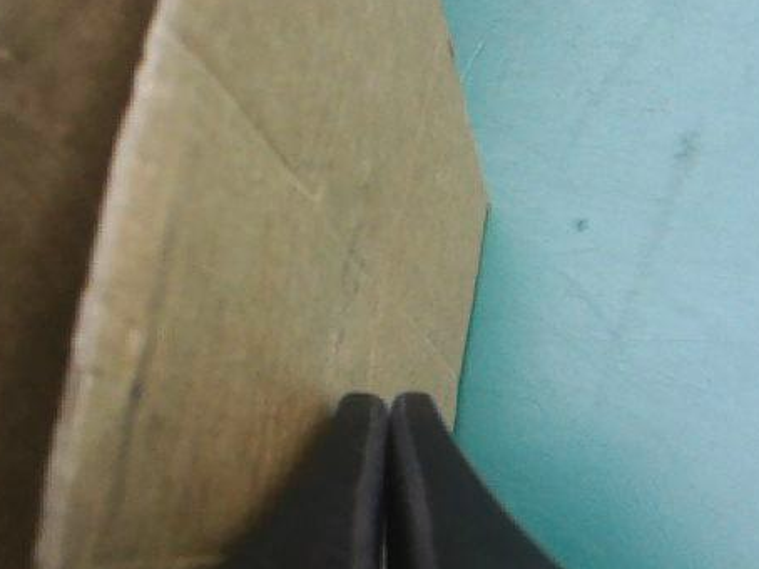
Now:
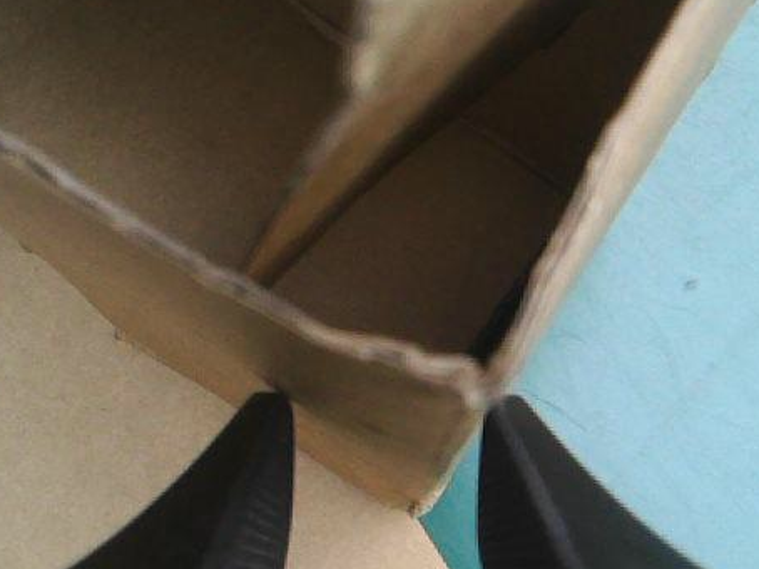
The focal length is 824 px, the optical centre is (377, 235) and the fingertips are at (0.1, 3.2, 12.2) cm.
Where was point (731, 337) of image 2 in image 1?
[638, 258]
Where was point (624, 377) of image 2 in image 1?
[555, 337]
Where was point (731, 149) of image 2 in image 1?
[572, 82]
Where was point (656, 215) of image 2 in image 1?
[526, 172]
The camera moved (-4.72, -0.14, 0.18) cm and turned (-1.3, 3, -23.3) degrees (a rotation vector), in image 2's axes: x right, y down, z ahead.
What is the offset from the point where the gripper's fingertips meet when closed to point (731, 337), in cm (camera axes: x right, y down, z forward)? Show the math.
Same point in image 1: (638, 258)
Lens distortion: small
Corrected for the turn = (638, 258) rotated by (1.3, -3, 23.3) degrees = (566, 331)
Disparity in x = 566 − 731 = -165 px
Pixels from centre = 566 − 377 = 189 px
Depth = (focal length × move right − pixels from centre × move ahead) ÷ disparity = (824 × (-4.72) − 189 × 0.18) ÷ (-165) = (-3889.28 − 34.02) ÷ (-165) = -3923.3 ÷ (-165) = 23.8 cm
Right of the camera = (x − centre x) × depth ÷ focal length = (731 − 377) × 23.8 ÷ 824 = 10.2 cm
Down from the camera = (y − centre y) × depth ÷ focal length = (337 − 235) × 23.8 ÷ 824 = 2.9 cm
From the fingertips = (right, down, depth) − fingertips = (10.2, 2.9, 23.8) − (0.1, 3.2, 12.2) = (10.1, -0.3, 11.6) cm
If I closed now, would that point be between the fingertips? no
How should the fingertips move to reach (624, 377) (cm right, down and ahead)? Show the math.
Same point in image 1: (555, 337)
Lens distortion: small
Corrected for the turn = (555, 337) rotated by (1.3, -3, 23.3) degrees = (461, 370)
Disparity in x = 461 − 624 = -163 px
Pixels from centre = 461 − 377 = 84 px
Depth = (focal length × move right − pixels from centre × move ahead) ÷ disparity = (824 × (-4.72) − 84 × 0.18) ÷ (-163) = (-3889.28 − 15.12) ÷ (-163) = -3904.4 ÷ (-163) = 24.0 cm
Right of the camera = (x − centre x) × depth ÷ focal length = (624 − 377) × 24.0 ÷ 824 = 7.2 cm
Down from the camera = (y − centre y) × depth ÷ focal length = (377 − 235) × 24.0 ÷ 824 = 4.1 cm
From the fingertips = (right, down, depth) − fingertips = (7.2, 4.1, 24.0) − (0.1, 3.2, 12.2) = (7.1, 0.9, 11.8) cm
If I closed now, would that point be between the fingertips? no
